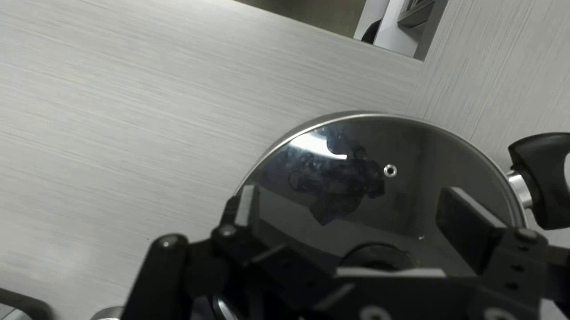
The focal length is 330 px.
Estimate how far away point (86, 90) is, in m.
0.354
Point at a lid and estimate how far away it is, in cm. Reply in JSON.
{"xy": [356, 178], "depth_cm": 24.2}
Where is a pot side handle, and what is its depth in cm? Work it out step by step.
Position in the image: (541, 178)
Endpoints: (539, 134), (539, 225)
Size in pixels = 225 - 134 = 91 px
Real size: about 7.3 cm
Depth = focal length * real size / size in pixels = 330 * 7.3 / 91 = 26.5 cm
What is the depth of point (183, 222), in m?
0.386
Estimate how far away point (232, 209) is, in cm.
13.5
